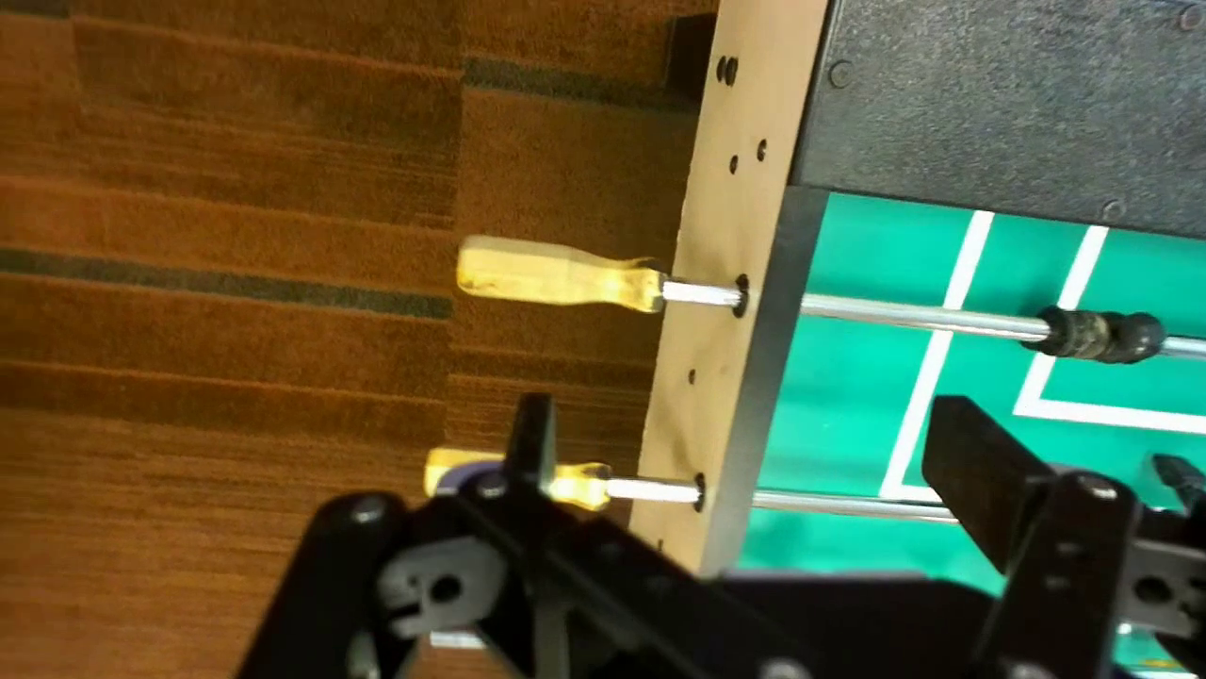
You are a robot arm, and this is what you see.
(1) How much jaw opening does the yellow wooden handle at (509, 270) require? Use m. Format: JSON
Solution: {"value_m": 0.036}
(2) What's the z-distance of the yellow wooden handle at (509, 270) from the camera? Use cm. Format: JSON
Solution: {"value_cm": 40.7}
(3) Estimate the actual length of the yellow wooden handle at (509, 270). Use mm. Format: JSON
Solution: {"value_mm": 121}
